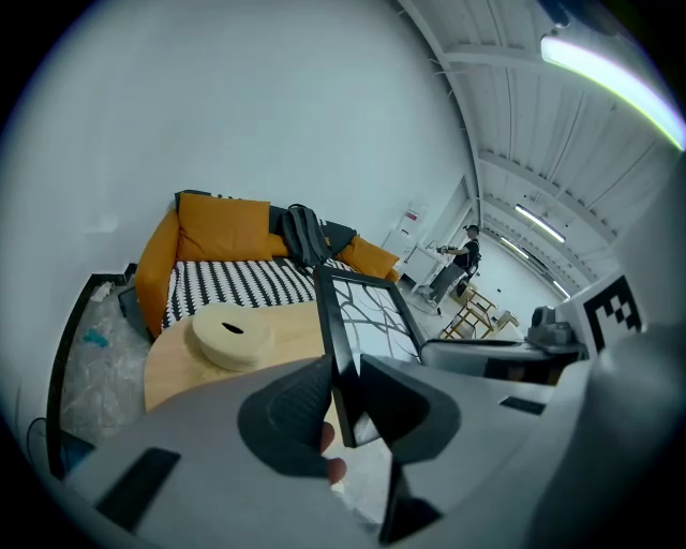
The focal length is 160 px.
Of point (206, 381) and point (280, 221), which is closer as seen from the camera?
point (206, 381)

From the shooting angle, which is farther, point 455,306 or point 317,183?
point 455,306

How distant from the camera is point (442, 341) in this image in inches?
4.90

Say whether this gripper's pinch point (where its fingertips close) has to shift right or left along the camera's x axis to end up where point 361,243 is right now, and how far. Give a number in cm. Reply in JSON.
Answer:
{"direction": "right", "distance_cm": 18.0}

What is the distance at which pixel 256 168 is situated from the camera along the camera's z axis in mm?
840

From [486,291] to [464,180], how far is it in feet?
10.430

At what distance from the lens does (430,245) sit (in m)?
2.988

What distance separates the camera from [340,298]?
0.445ft

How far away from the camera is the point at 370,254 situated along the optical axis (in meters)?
1.441

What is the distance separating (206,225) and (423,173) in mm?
2260

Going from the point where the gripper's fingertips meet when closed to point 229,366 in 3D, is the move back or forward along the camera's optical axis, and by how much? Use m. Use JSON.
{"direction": "forward", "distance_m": 0.206}

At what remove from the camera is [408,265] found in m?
2.782

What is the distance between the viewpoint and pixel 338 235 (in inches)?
57.98

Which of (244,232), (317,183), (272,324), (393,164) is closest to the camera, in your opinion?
(272,324)

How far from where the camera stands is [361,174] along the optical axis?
4.259ft

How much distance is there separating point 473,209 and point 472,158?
5.875 ft

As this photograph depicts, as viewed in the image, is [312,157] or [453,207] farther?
[453,207]

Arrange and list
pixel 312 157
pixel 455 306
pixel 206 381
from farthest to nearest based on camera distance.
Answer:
pixel 455 306 → pixel 312 157 → pixel 206 381

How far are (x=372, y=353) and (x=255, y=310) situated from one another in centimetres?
53.4

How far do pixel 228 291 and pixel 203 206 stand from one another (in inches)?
19.16

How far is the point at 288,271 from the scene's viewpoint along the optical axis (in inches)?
37.45

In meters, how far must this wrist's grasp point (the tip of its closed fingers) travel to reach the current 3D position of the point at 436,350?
0.072

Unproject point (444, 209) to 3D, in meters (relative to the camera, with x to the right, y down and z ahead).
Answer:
(1.869, -1.192, 2.555)

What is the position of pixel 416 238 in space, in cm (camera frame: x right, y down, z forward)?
(101.3, -49.3, 206.2)

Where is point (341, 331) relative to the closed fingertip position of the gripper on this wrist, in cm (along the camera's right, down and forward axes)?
(-0.8, -1.0, 0.8)

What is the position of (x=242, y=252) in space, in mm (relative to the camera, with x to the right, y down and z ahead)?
(-542, -121, 801)

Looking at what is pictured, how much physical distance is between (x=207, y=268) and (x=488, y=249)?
593.1cm
